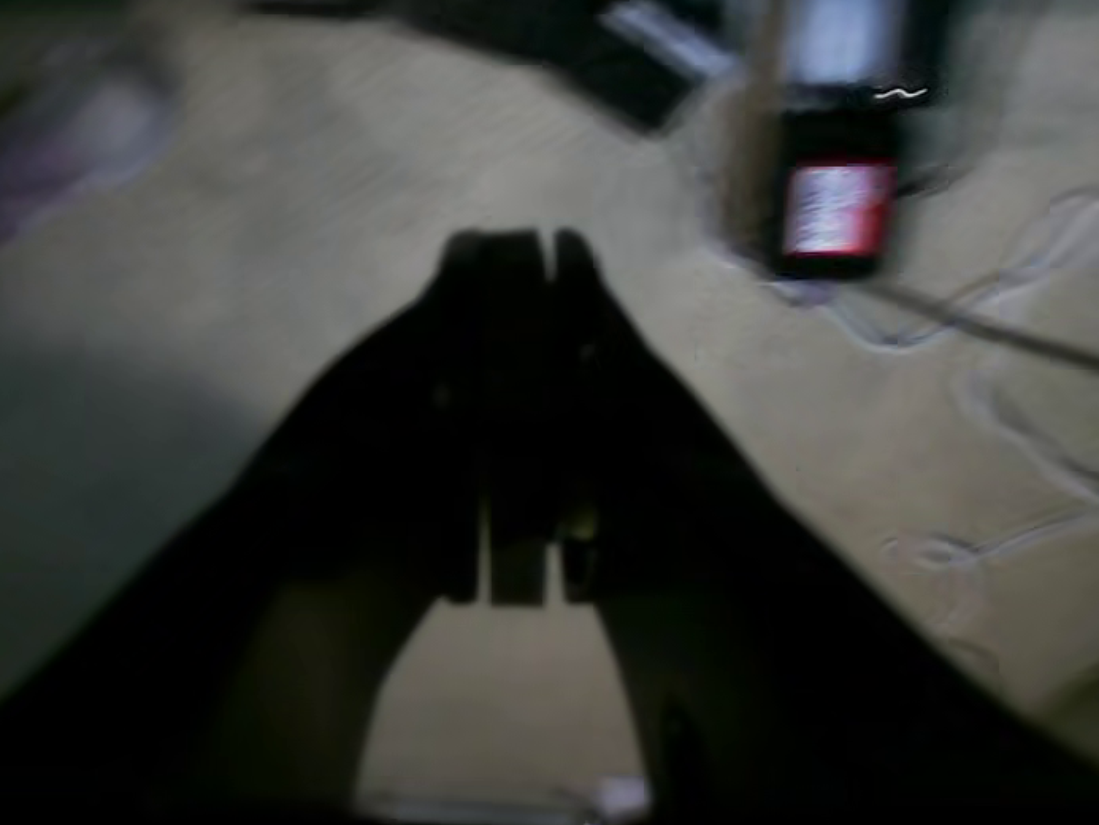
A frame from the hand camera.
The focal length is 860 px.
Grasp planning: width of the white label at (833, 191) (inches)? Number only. 2.6
